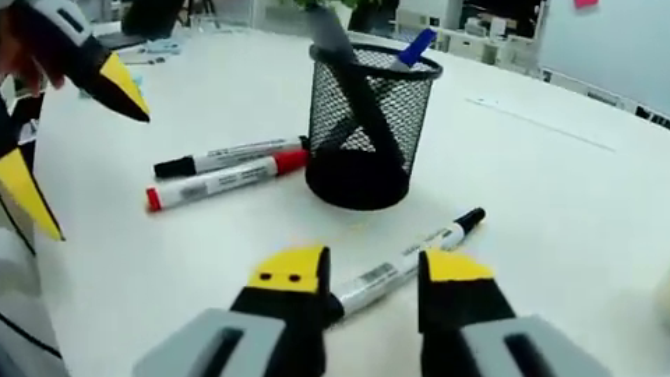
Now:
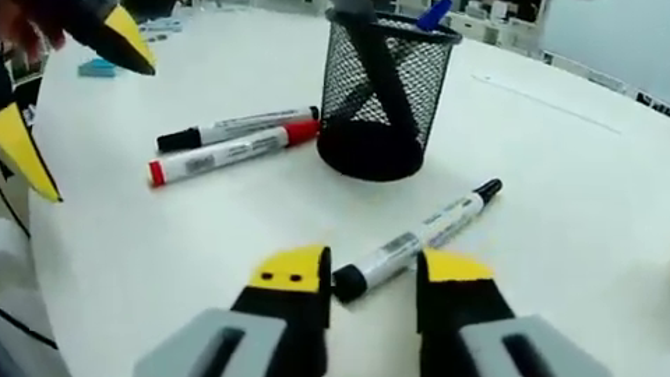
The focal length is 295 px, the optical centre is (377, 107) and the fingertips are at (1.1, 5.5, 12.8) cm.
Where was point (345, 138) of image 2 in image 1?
[332, 168]
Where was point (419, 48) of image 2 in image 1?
[397, 85]
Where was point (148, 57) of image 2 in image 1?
[142, 105]
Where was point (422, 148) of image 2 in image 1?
[407, 176]
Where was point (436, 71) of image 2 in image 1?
[416, 106]
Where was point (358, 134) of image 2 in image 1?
[345, 163]
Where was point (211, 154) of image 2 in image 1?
[204, 182]
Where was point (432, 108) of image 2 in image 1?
[415, 139]
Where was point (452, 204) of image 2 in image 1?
[433, 235]
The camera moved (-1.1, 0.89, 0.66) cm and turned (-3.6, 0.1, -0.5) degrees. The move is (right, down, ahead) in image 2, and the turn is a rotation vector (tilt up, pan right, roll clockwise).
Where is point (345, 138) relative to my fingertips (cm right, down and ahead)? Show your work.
Match in image 1: (332, 168)
Lens distortion: too large to triangulate
Estimated depth ≈ 18.0 cm
Right of the camera = (x - centre x) * depth / focal length = (345 - 377) * 18.0 / 295 = -2.0 cm
Down from the camera = (y - centre y) * depth / focal length = (138 - 107) * 18.0 / 295 = 1.9 cm
Offset = (right, down, depth) - fingertips = (-2.0, 1.9, 18.0) - (1.1, 5.5, 12.8) = (-3.1, -3.6, 5.2) cm
Would closing now pinch that exact spot? no
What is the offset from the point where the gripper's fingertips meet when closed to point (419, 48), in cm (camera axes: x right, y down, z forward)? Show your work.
Match in image 1: (397, 85)
Lens distortion: small
With the camera's turn undone = (397, 85) rotated by (3.6, -0.1, 0.5) degrees = (397, 66)
Parallax in x = 397 - 419 = -22 px
Pixels from centre = 397 - 377 = 20 px
Depth = (focal length * move right - pixels from centre * move ahead) / parallax = (295 * (-1.1) - 20 * 0.66) / (-22) = (-324.5 - 13.2) / (-22) = -337.7 / (-22) = 15.3 cm
Right of the camera = (x - centre x) * depth / focal length = (419 - 377) * 15.3 / 295 = 2.2 cm
Down from the camera = (y - centre y) * depth / focal length = (48 - 107) * 15.3 / 295 = -3.1 cm
Offset = (right, down, depth) - fingertips = (2.2, -3.1, 15.3) - (1.1, 5.5, 12.8) = (1.1, -8.6, 2.5) cm
Would closing now pinch that exact spot? no
